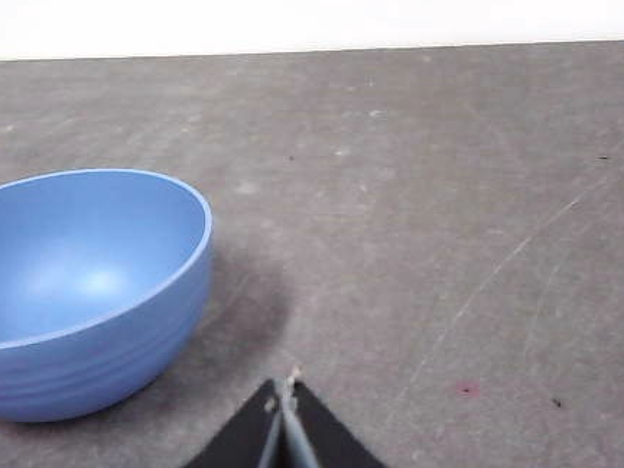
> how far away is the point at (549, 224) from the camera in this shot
approximately 40.1 cm
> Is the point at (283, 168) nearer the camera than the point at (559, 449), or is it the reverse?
the point at (559, 449)
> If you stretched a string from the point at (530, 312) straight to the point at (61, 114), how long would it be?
approximately 49.6 cm
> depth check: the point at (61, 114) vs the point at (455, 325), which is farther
the point at (61, 114)
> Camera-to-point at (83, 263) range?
approximately 35.6 cm
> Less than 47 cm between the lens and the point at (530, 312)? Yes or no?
yes
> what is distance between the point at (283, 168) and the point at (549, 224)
approximately 19.7 cm
